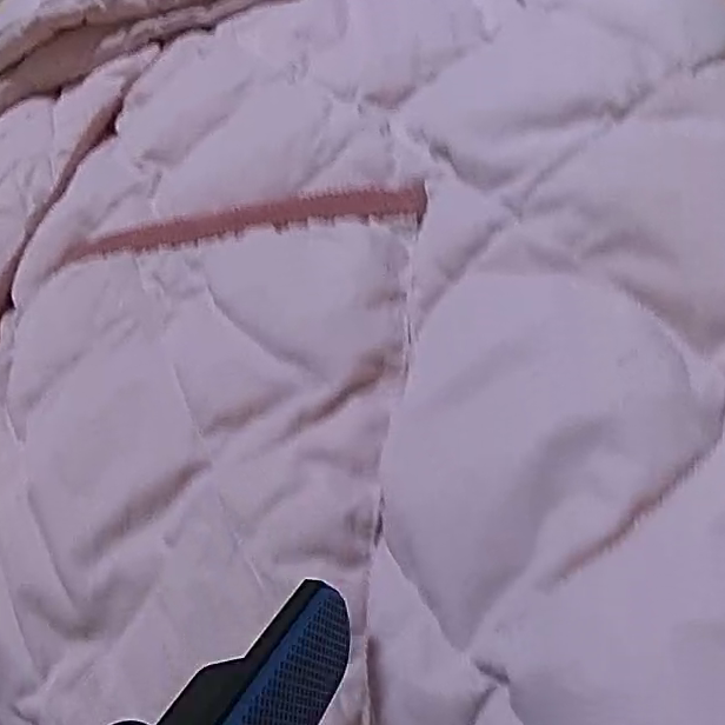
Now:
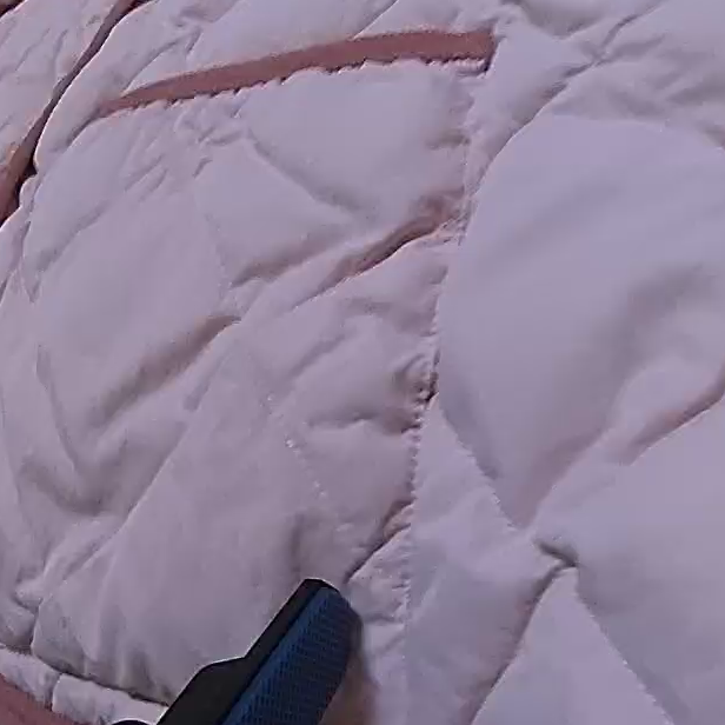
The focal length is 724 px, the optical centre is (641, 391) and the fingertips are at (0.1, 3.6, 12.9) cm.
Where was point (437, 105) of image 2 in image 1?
[376, 263]
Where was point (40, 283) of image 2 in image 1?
[26, 422]
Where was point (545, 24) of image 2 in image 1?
[471, 179]
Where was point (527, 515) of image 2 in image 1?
[466, 638]
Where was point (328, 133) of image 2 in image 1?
[281, 293]
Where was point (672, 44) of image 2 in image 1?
[584, 197]
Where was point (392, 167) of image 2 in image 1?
[338, 325]
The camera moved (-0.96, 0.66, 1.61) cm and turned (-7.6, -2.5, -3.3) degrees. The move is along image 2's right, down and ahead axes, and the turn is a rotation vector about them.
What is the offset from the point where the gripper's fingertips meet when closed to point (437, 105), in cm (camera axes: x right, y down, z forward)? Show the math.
Match in image 1: (376, 263)
Lens distortion: too large to triangulate
Depth ≈ 14.3 cm
Right of the camera ≈ -4.4 cm
Down from the camera ≈ -6.2 cm
From the fingertips = (right, down, depth) - fingertips = (-4.4, -6.2, 14.3) - (0.1, 3.6, 12.9) = (-4.5, -9.8, 1.4) cm
If I closed now, would that point be between the fingertips? no
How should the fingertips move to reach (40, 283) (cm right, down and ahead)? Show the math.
Match in image 1: (26, 422)
Lens distortion: too large to triangulate
Depth ≈ 13.8 cm
Right of the camera ≈ -15.6 cm
Down from the camera ≈ -2.8 cm
From the fingertips = (right, down, depth) - fingertips = (-15.6, -2.8, 13.8) - (0.1, 3.6, 12.9) = (-15.7, -6.4, 0.9) cm
If I closed now, would that point be between the fingertips? no
